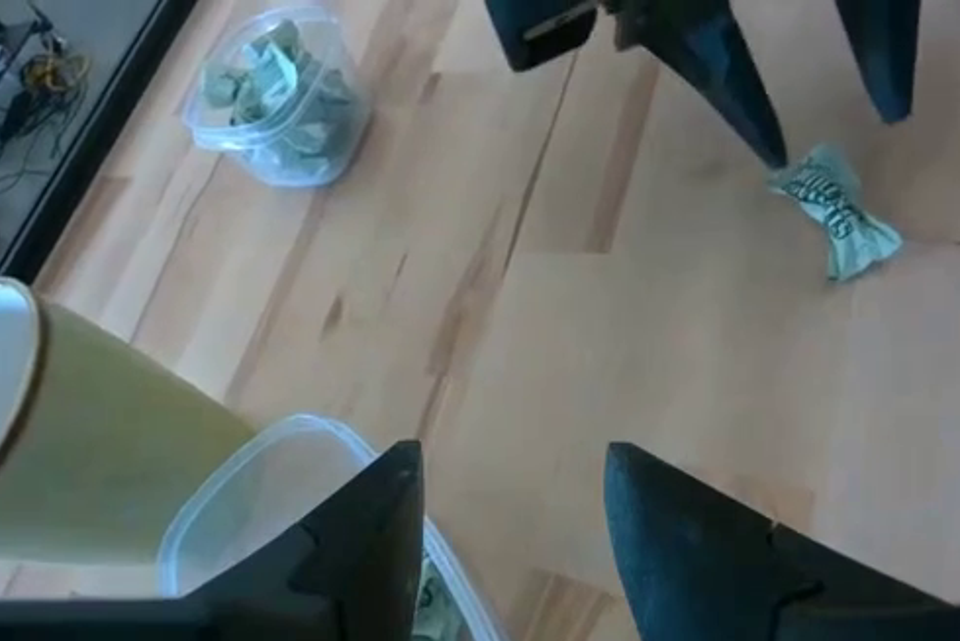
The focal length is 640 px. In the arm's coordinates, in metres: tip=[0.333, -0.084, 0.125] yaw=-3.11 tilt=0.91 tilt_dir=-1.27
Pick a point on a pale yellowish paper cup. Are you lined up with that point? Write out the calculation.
Pale yellowish paper cup: at (32, 449)
Spot straight below the gripper: (609, 587)
Offset right in the picture ≈ -0.157 m
Offset up in the picture ≈ 0.034 m
Picture right, in the arm's axes = (cos(yaw), sin(yaw)) = (cos(-3.11), sin(-3.11)) = (-1.000, -0.032)
Picture up, in the arm's axes = (-sin(yaw), cos(yaw)) = (0.032, -1.000)
Move = offset right × picture right + offset up × picture up = -0.157 × (-1.000, -0.032) + 0.034 × (0.032, -1.000) = (0.158, -0.029) m
Goal = tip + move = (0.333, -0.084) + (0.158, -0.029) = (0.491, -0.113) m
Length of the move = √(0.158² + (-0.029)²) = 0.161 m
Lined up (within 0.02 m)? 0.161 ≥ 0.02, so no
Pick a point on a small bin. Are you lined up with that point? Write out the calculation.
Small bin: at (277, 110)
Spot straight below the gripper: (609, 587)
Offset right in the picture ≈ -0.129 m
Offset up in the picture ≈ 0.224 m
Picture right, in the arm's axes = (cos(yaw), sin(yaw)) = (cos(-3.11), sin(-3.11)) = (-1.000, -0.032)
Picture up, in the arm's axes = (-sin(yaw), cos(yaw)) = (0.032, -1.000)
Move = offset right × picture right + offset up × picture up = -0.129 × (-1.000, -0.032) + 0.224 × (0.032, -1.000) = (0.136, -0.220) m
Goal = tip + move = (0.333, -0.084) + (0.136, -0.220) = (0.469, -0.304) m
Length of the move = √(0.136² + (-0.220)²) = 0.259 m
Lined up (within 0.02 m)? 0.259 ≥ 0.02, so no
